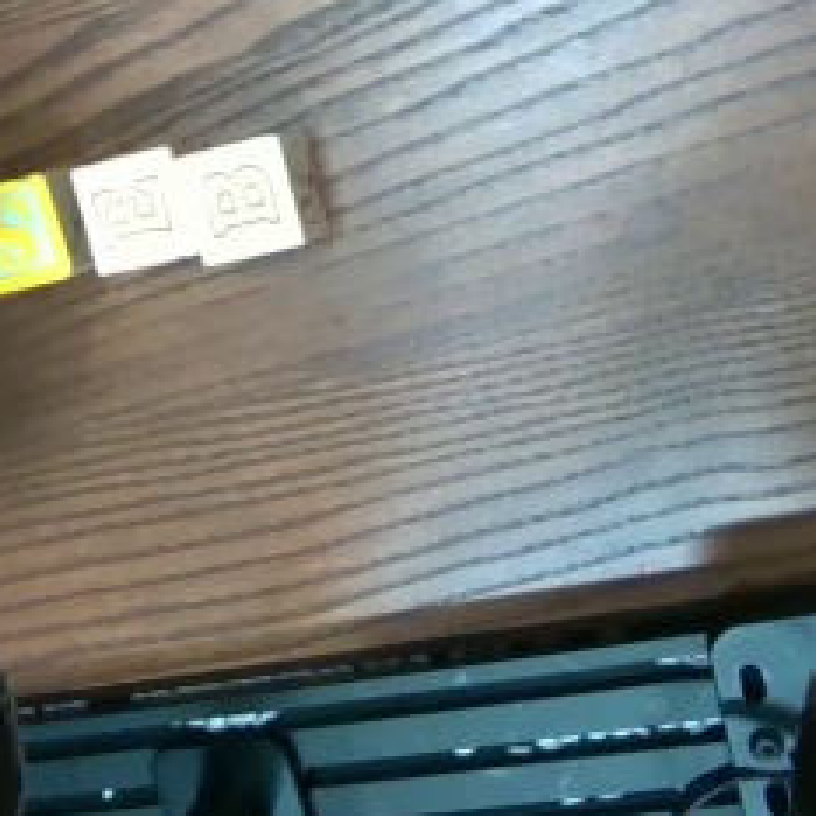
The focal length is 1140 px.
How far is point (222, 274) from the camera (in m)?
0.338
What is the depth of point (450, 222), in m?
0.321
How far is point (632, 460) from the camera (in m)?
0.325
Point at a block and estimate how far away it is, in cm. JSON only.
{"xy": [134, 229], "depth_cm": 30.9}
